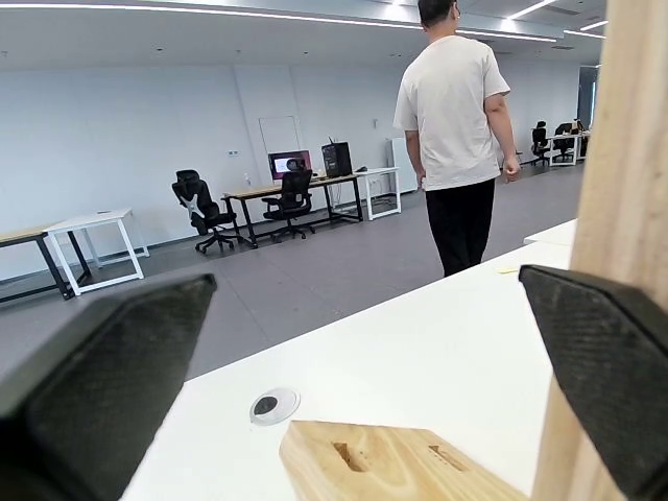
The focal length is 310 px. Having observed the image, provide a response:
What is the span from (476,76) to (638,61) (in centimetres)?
158.9

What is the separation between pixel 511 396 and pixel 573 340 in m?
0.355

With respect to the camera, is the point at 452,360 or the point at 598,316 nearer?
the point at 598,316

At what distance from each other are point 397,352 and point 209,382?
0.275 metres

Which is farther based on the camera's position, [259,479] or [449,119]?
[449,119]

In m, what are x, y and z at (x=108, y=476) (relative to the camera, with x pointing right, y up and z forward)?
(-0.042, -0.036, 0.054)

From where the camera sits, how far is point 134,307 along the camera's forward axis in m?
0.062

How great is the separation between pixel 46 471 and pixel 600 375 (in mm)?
97

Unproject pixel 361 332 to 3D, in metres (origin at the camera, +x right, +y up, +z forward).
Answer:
(0.015, -0.111, 0.530)

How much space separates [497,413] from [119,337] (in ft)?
1.253

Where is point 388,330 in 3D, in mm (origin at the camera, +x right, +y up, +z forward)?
(60, -107, 529)

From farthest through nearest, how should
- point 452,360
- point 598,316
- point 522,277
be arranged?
point 452,360 → point 522,277 → point 598,316

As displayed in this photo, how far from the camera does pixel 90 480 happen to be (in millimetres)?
51

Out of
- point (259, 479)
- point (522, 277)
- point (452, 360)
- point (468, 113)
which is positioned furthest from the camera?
point (468, 113)

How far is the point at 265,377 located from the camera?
451 millimetres

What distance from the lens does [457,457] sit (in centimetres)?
29.2

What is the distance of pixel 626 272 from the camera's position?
85mm

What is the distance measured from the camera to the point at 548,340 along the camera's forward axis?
8.0 centimetres

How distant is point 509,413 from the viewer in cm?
34.6

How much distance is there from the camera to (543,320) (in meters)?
0.081

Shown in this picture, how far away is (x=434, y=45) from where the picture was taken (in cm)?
141.4

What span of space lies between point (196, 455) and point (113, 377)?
36.1 cm
